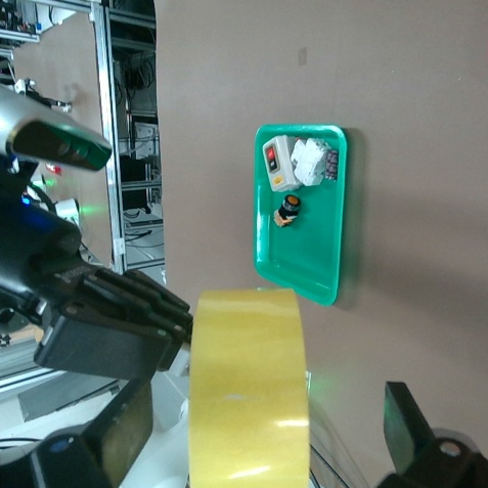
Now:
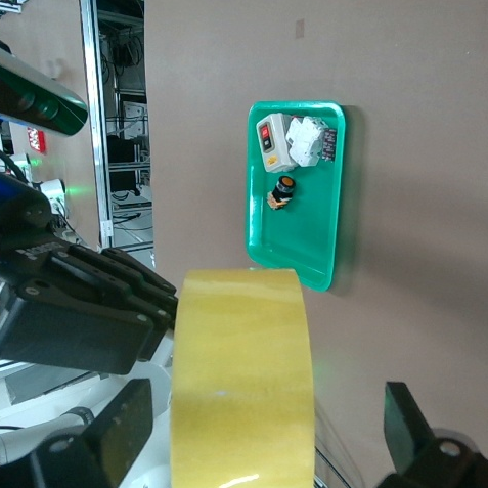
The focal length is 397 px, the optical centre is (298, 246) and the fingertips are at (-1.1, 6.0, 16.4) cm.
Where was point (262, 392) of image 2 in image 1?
[264, 395]
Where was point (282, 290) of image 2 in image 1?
[284, 307]
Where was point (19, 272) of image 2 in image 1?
[58, 294]
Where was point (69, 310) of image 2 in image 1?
[101, 326]
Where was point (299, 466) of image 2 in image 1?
[295, 458]
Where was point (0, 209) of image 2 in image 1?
[42, 240]
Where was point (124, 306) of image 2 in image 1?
[145, 322]
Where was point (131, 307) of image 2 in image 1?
[152, 323]
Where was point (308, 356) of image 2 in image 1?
[303, 364]
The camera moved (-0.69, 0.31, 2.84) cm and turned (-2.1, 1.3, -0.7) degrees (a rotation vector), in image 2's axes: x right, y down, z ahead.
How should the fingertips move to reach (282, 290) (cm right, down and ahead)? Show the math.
Same point in image 1: (284, 307)
Lens distortion: small
Without the rotation = (284, 307) rotated by (2.1, -1.3, 0.7) degrees = (274, 292)
Shift in x = 274 - 282 = -8 px, too small to triangulate
Estimated depth ≈ 18.2 cm
Right of the camera = (x - centre x) × depth / focal length = (282 - 298) × 18.2 / 397 = -0.7 cm
Down from the camera = (y - centre y) × depth / focal length = (290 - 246) × 18.2 / 397 = 2.0 cm
From the fingertips = (right, down, depth) - fingertips = (-0.7, 2.0, 18.2) - (-1.1, 6.0, 16.4) = (0.4, -4.0, 1.8) cm
Between the fingers? no
